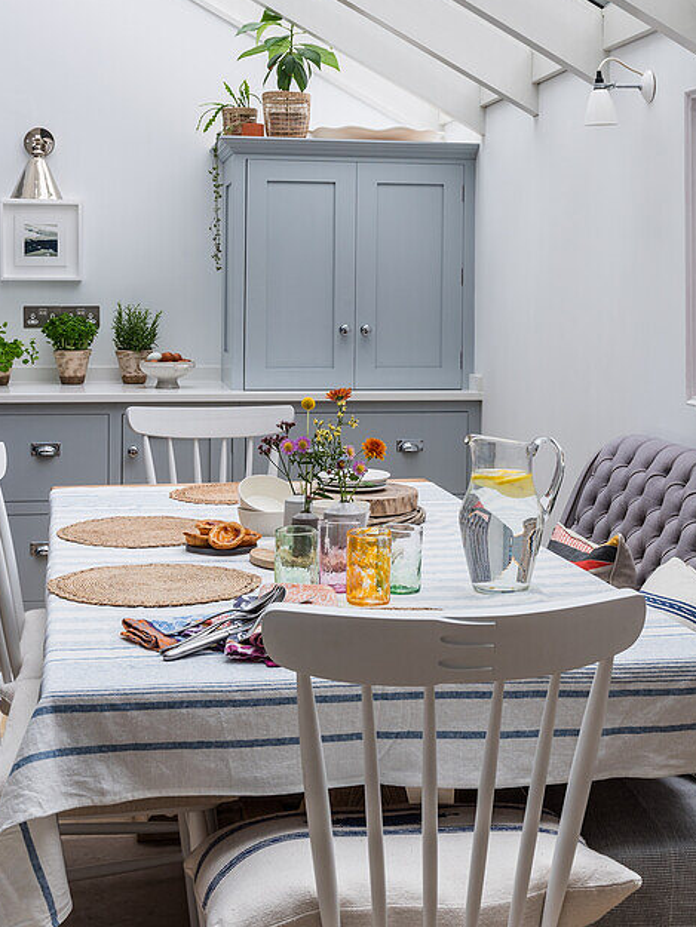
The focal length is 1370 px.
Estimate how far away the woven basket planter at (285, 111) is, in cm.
555.5
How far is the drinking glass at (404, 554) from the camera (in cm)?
230.9
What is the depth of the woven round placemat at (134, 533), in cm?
289.6
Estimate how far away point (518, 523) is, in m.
2.34
